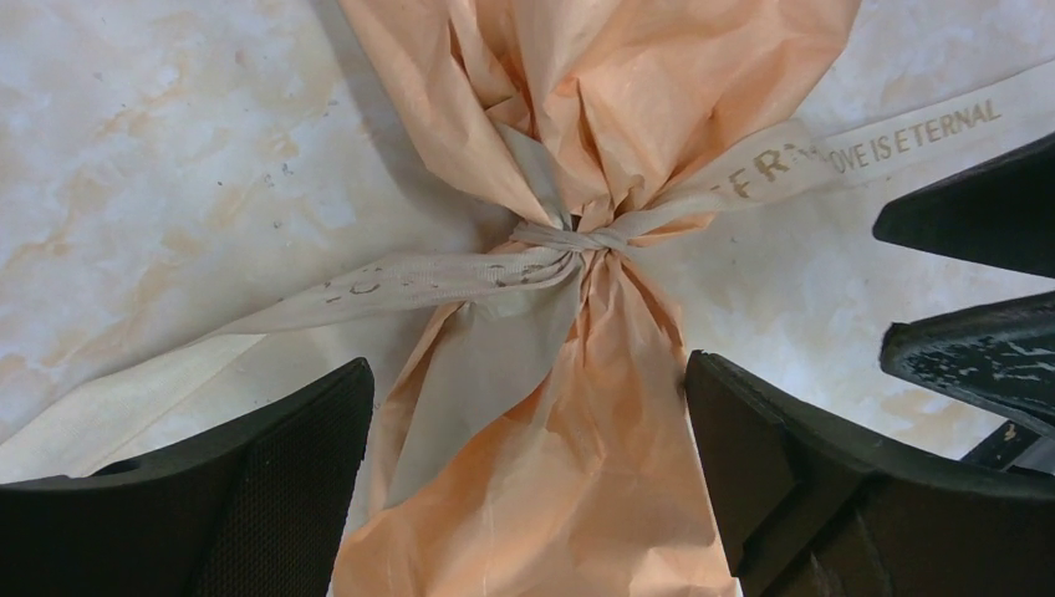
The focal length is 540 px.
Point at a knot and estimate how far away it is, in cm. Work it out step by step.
Position in the image: (569, 241)
Edges: (513, 234), (627, 243)
Size in the image = √((627 − 513)² + (243 − 234)²) = 114 px
Real size ≈ 3.7 cm
Distance = focal length × real size / size in the image = 540 × 3.7 / 114 = 17.5 cm
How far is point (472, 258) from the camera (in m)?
0.164
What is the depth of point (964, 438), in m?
0.263
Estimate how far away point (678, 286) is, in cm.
22.2
